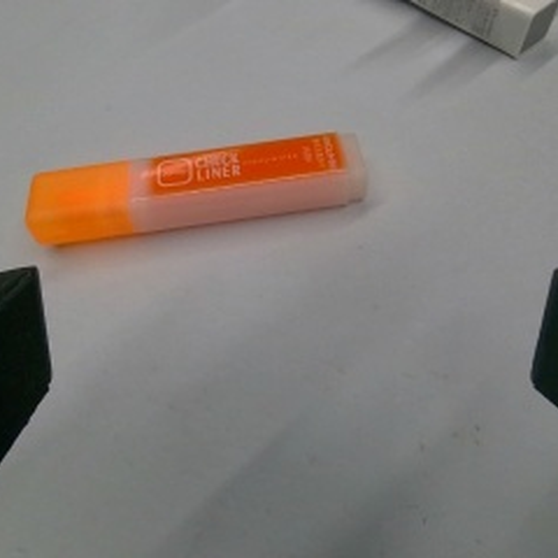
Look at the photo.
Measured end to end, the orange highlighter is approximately twelve centimetres.
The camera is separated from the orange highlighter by seventeen centimetres.
